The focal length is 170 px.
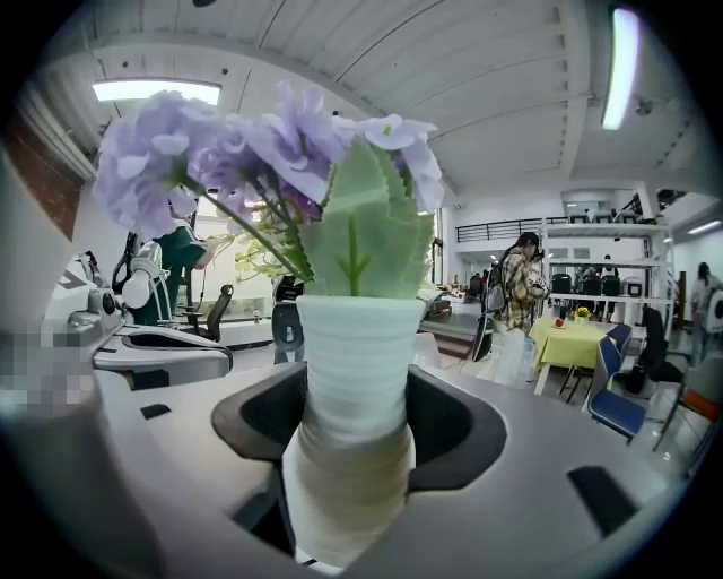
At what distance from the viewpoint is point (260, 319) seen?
8.543ft

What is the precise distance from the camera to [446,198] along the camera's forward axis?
2.779m

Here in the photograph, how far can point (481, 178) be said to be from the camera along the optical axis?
222.7cm

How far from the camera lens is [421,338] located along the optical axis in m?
0.873

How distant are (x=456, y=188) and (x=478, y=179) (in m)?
0.440

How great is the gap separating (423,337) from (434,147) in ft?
7.727

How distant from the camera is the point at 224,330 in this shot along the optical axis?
2.051 metres

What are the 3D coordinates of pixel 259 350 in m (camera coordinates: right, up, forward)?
(-1.558, -0.986, 2.310)

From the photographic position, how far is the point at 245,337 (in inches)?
89.28

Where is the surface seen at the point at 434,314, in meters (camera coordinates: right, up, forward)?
(1.695, -0.671, 3.727)

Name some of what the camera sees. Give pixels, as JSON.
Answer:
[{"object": "white ribbed pot", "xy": [355, 363]}]

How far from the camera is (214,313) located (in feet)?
6.070

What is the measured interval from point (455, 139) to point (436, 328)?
296.5 centimetres

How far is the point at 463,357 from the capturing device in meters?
2.241
